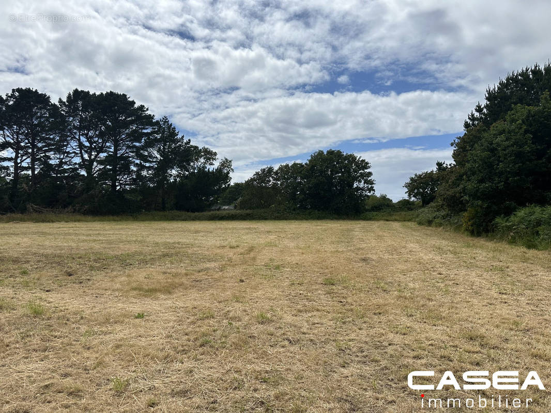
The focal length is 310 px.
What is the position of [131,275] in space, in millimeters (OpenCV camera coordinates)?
(-3073, 1479, 6609)

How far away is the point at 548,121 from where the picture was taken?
43.3 feet

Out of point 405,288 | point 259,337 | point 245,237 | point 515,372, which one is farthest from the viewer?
point 245,237

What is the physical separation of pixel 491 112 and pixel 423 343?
28.6m

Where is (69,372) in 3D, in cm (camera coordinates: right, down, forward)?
(-184, 148, 277)

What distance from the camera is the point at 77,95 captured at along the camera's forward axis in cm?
3491

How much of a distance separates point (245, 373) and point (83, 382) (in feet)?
4.43

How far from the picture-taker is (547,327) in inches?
147

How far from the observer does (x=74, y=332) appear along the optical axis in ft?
12.0

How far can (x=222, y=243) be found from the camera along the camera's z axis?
39.8ft

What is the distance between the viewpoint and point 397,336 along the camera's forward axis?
11.6ft

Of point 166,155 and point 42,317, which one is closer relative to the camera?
point 42,317

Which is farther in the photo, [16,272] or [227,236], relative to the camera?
[227,236]

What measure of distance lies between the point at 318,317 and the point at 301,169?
115ft

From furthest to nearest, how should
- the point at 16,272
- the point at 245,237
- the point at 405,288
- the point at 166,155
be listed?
the point at 166,155 > the point at 245,237 > the point at 16,272 > the point at 405,288

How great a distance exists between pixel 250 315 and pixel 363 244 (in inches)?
342

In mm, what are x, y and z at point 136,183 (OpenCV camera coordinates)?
(-15941, -2701, 35688)

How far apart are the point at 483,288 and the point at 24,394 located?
21.2 ft

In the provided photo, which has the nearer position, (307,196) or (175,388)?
(175,388)

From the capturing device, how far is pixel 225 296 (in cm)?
516

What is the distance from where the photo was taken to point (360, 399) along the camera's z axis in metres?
2.39

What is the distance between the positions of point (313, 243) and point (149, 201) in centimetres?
2974

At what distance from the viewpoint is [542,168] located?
12.6 meters
